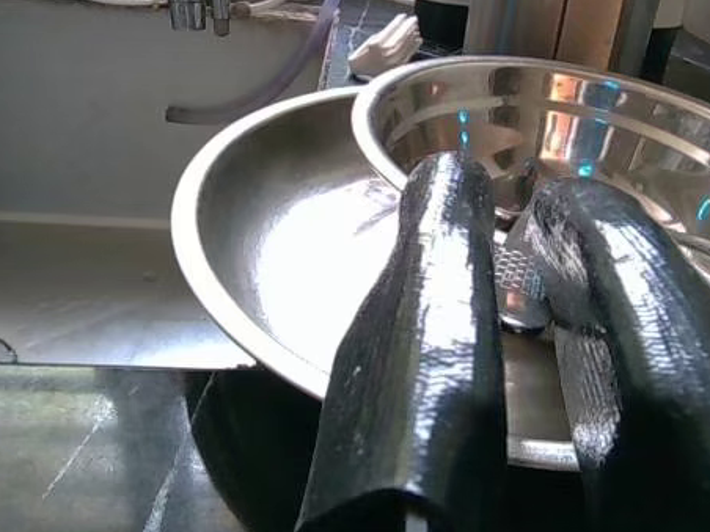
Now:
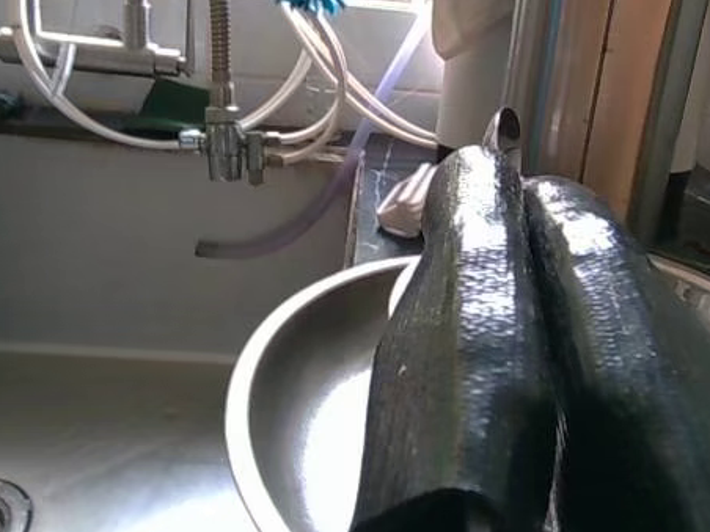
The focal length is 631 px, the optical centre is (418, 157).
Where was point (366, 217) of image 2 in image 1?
[338, 65]
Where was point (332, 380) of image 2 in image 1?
[292, 199]
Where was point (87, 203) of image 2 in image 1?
[48, 65]
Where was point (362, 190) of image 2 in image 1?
[334, 43]
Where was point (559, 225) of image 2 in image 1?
moved
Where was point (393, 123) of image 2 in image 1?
out of view
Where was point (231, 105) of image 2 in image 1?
out of view
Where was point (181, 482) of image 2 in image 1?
[162, 337]
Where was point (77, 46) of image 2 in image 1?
out of view
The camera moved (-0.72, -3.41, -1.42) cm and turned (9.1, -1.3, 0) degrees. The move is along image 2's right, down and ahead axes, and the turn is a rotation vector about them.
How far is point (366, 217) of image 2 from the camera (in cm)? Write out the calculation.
In image 1: (338, 65)
Lens distortion: small
Without the rotation = (338, 65) rotated by (-9.1, 1.3, 0) degrees = (353, 166)
Shift in y = 166 − 217 = -51 px
Pixels from centre = 166 − 157 = 9 px
Depth = (focal length × move down − pixels from centre × move ahead) ÷ shift = (631 × (-3.41) − 9 × (-1.42)) ÷ (-51) = (-2151.71 − (-12.78)) ÷ (-51) = -2138.93 ÷ (-51) = 41.9 cm
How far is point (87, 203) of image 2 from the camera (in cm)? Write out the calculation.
In image 1: (48, 65)
Lens distortion: small
Without the rotation = (48, 65) rotated by (-9.1, 1.3, 0) degrees = (71, 166)
Shift in y = 166 − 203 = -37 px
Pixels from centre = 166 − 157 = 9 px
Depth = (focal length × move down − pixels from centre × move ahead) ÷ shift = (631 × (-3.41) − 9 × (-1.42)) ÷ (-37) = (-2151.71 − (-12.78)) ÷ (-37) = -2138.93 ÷ (-37) = 57.8 cm
